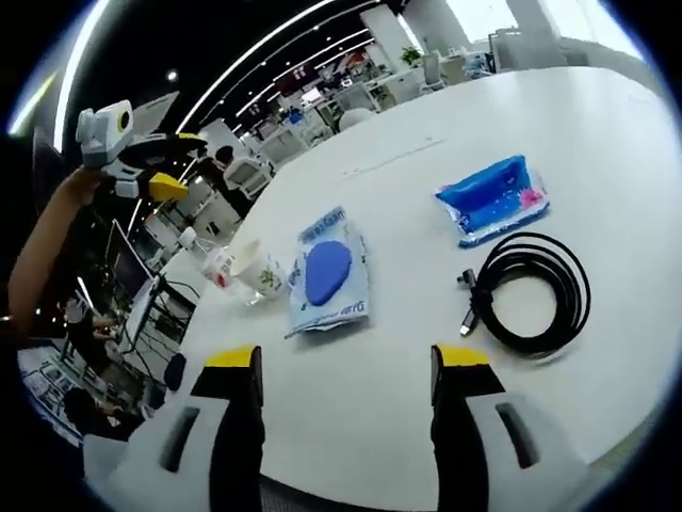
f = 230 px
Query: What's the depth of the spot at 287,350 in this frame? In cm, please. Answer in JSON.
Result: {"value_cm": 26.6}
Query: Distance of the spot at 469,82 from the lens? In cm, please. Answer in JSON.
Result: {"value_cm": 67.7}
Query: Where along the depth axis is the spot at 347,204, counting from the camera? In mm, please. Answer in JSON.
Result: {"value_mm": 437}
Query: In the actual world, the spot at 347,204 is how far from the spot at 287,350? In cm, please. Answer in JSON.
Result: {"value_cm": 29.2}
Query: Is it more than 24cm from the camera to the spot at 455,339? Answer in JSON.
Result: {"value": false}
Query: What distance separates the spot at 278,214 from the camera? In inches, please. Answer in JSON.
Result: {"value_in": 24.7}
